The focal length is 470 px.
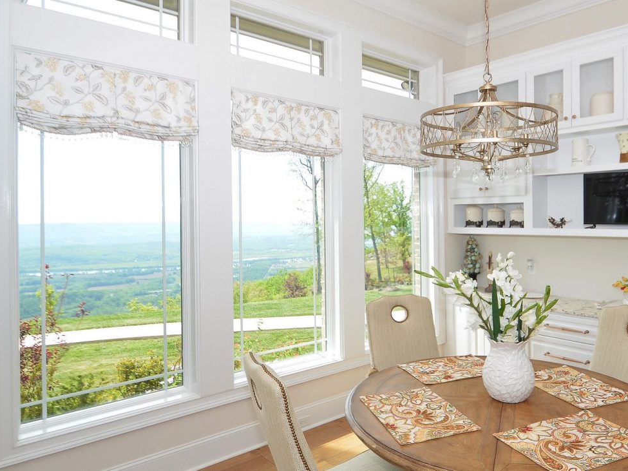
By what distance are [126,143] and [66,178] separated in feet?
1.18

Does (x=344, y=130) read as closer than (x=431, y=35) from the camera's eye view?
Yes

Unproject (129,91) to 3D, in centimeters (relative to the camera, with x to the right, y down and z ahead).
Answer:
(-93, -73, 234)

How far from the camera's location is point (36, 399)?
222 cm

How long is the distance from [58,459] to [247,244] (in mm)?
1476

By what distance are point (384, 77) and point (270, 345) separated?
227cm

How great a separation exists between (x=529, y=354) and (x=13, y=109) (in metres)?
3.56

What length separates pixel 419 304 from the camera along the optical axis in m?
2.77

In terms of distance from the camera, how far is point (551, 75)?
10.9 ft

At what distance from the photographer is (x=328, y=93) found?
10.5 ft

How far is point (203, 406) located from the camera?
2.65 metres

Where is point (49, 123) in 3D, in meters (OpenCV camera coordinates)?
(-1.21, -0.51, 2.12)

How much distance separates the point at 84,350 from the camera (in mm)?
2365

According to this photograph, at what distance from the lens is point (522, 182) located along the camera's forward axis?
11.6 ft

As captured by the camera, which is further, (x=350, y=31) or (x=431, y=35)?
(x=431, y=35)

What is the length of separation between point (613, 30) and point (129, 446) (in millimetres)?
3787

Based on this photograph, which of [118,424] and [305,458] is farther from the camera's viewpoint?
[118,424]

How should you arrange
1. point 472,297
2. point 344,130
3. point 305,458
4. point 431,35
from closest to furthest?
1. point 305,458
2. point 472,297
3. point 344,130
4. point 431,35

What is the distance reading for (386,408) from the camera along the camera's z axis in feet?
5.71

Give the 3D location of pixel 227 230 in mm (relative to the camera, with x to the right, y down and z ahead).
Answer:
(-506, -30, 2729)

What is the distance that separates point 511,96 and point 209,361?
292 centimetres

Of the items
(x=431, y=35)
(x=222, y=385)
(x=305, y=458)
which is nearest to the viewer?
(x=305, y=458)

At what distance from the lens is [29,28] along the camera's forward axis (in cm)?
208
